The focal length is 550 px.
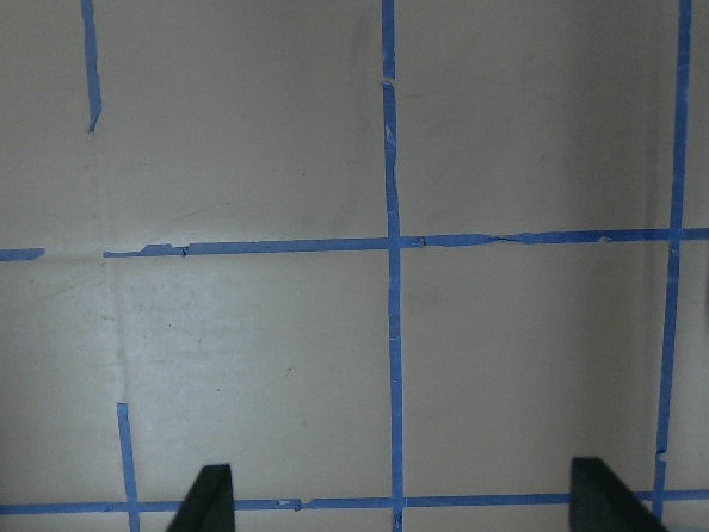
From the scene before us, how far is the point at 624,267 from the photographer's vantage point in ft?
1.549

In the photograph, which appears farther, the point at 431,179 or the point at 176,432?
the point at 176,432

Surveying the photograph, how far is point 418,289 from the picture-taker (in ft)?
1.573

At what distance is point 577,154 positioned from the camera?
0.459 m

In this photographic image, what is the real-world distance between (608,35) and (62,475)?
0.615m

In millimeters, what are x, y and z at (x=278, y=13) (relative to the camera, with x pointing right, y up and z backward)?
(-61, 204, -448)

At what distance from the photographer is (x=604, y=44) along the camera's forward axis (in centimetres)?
44.5

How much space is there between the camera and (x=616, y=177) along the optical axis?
46.1 cm

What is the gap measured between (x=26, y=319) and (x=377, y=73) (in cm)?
37.3

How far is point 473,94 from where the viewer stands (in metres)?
0.454

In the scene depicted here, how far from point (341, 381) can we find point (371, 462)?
8.2 centimetres

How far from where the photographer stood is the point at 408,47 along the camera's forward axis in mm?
449

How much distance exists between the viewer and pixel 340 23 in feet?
1.470

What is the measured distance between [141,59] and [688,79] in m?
0.449

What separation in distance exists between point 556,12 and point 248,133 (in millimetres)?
269

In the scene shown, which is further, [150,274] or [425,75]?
[150,274]

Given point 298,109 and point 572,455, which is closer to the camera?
point 298,109

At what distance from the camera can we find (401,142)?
46.1 centimetres

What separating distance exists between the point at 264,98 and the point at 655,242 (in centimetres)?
35.3

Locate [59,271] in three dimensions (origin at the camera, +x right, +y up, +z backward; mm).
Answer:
(-258, -5, -484)

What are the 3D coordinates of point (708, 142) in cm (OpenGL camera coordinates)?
(29.5, 10.3, -45.5)
